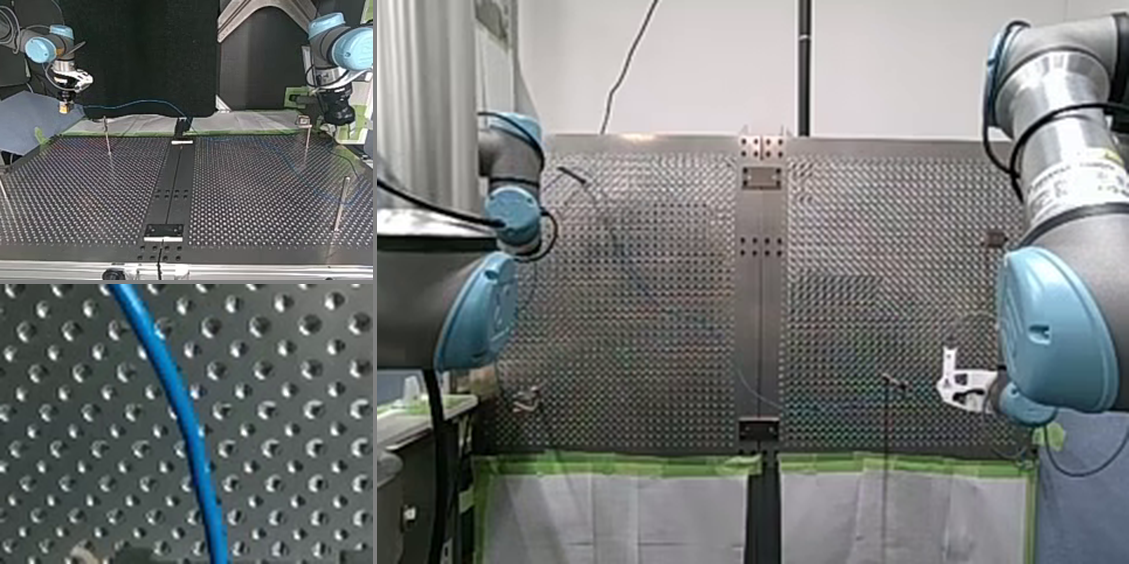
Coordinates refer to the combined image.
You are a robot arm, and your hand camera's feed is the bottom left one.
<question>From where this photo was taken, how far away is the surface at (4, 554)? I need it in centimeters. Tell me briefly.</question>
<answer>The surface at (4, 554) is at a depth of 44.4 cm.</answer>
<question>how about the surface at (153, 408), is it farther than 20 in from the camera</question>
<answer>no</answer>
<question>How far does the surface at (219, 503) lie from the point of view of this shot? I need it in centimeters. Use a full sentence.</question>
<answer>The surface at (219, 503) has a depth from the camera of 40.5 cm.</answer>
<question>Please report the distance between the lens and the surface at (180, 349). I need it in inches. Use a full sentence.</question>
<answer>From the viewpoint of this photo, the surface at (180, 349) is 14.1 in away.</answer>
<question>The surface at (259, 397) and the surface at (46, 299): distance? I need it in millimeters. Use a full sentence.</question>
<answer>The direct distance between the surface at (259, 397) and the surface at (46, 299) works out to 98 mm.</answer>
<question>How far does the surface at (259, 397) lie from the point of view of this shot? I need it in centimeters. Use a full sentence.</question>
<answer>The z-distance from the camera to the surface at (259, 397) is 36.5 cm.</answer>
